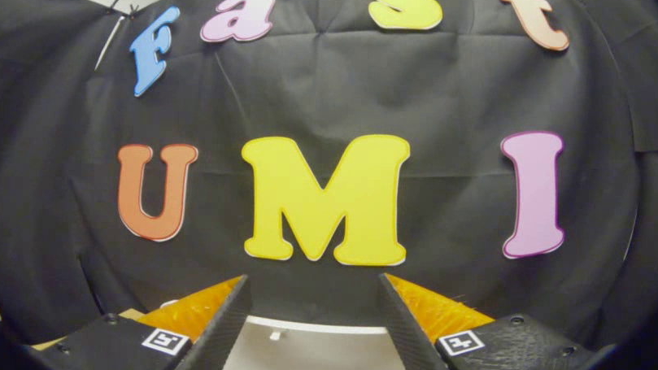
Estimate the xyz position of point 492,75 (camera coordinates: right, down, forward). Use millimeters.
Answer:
(371, -269, 448)

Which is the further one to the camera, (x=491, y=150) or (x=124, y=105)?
(x=124, y=105)

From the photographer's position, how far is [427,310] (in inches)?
4.32

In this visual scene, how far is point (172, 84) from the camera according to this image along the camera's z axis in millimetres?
583

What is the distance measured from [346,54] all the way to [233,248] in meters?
0.564

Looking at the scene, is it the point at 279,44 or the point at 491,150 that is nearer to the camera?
the point at 491,150

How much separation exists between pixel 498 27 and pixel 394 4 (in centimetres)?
27.4

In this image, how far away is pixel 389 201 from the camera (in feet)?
1.619

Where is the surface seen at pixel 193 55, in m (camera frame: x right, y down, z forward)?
(-0.382, -0.406, 0.571)

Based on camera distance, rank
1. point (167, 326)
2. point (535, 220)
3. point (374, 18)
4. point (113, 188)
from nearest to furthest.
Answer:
point (167, 326)
point (535, 220)
point (374, 18)
point (113, 188)

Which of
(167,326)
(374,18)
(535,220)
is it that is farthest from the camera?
(374,18)

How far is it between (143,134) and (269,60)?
44.1 centimetres

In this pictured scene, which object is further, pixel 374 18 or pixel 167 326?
pixel 374 18

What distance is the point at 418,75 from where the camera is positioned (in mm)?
483

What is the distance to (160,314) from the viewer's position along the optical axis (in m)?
0.091

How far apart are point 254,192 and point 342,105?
0.280 metres

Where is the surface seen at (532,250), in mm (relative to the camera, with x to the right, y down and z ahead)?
(447, 175, 425)

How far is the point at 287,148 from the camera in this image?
52.5cm

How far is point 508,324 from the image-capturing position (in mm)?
71

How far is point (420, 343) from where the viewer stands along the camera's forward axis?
0.080 m

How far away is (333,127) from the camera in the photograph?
509 mm

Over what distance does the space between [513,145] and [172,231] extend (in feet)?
2.750

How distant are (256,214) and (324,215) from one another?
0.494 ft
